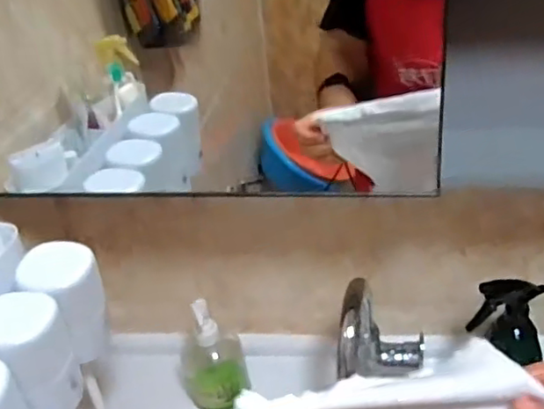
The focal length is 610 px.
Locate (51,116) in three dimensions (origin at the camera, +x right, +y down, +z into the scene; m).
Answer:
(-0.260, -0.106, 0.789)

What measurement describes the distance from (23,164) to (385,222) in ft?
1.325

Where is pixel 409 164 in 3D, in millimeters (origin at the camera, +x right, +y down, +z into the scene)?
(179, -52, 773)

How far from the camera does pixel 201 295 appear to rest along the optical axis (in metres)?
0.846

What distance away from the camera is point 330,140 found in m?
0.804

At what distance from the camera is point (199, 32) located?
1275 millimetres

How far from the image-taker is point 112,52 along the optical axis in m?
0.860

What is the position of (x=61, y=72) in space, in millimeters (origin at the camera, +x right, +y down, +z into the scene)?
(-254, -163, 805)

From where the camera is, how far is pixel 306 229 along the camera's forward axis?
783 mm

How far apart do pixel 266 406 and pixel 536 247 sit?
44.2 cm

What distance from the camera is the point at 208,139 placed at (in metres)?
1.389

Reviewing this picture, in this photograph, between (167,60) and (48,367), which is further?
(167,60)

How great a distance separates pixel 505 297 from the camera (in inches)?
26.75

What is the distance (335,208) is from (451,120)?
0.178m

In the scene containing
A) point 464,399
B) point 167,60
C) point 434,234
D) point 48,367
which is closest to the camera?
point 464,399

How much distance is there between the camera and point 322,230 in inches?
30.61

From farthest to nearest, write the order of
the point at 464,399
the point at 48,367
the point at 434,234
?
the point at 434,234 → the point at 48,367 → the point at 464,399

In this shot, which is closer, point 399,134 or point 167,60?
point 399,134

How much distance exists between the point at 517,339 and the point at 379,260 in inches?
7.57

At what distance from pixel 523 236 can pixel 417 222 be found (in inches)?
5.17

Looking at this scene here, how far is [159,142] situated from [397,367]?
1.322 feet

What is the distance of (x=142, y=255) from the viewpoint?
839mm
